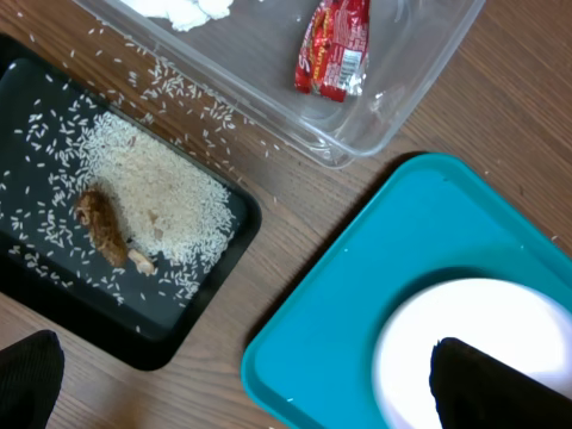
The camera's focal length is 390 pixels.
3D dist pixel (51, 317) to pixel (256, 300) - 19 cm
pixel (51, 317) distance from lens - 34 cm
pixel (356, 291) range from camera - 39 cm
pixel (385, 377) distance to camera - 41 cm
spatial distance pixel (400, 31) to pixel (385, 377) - 34 cm
